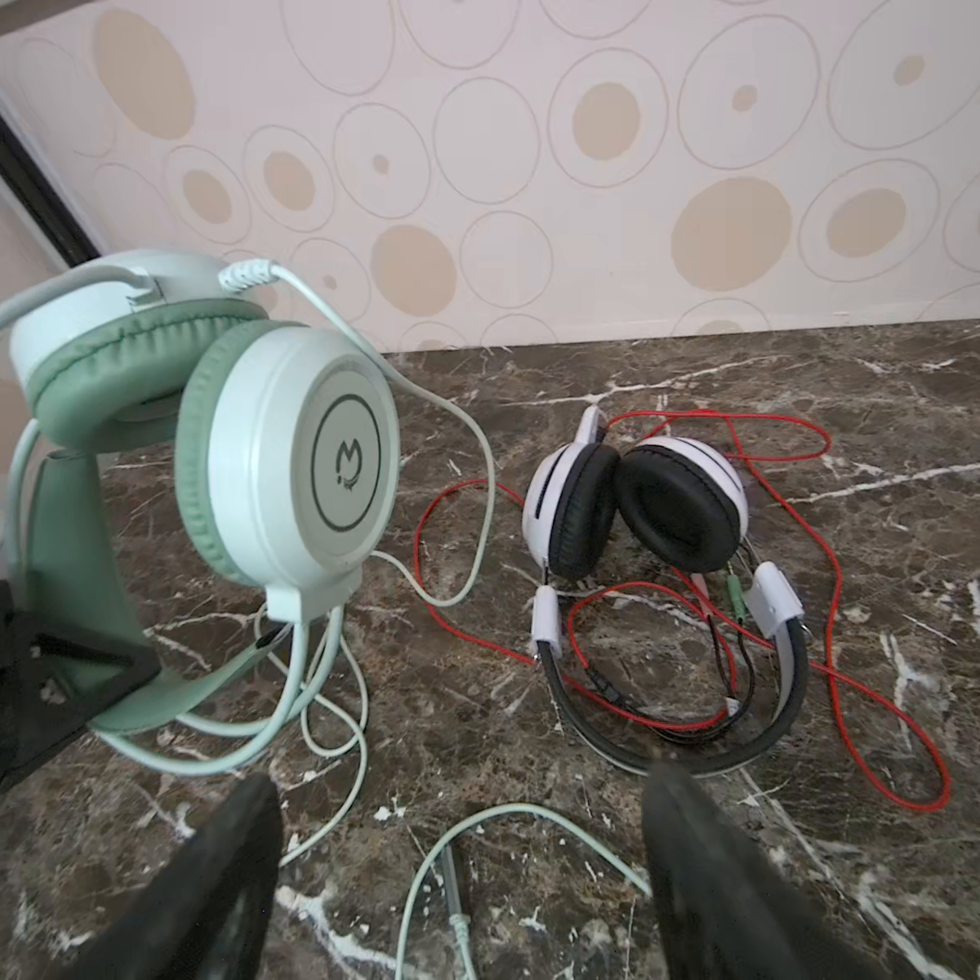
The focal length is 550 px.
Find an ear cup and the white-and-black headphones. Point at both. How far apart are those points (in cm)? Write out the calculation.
Ear cup: pixel (587, 508), depth ≈ 37.6 cm
White-and-black headphones: pixel (674, 487), depth ≈ 36.5 cm
Gap across the image ≈ 5.6 cm
Depth gap = 37.6 - 36.5 = 1.1 cm
Total distance = sqrt(gap across the image^2 + depth gap^2) = sqrt(5.6^2 + 1.1^2) = 5.7 cm
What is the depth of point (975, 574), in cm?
37.3
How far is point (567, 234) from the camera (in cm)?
56.9
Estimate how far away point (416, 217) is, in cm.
59.5
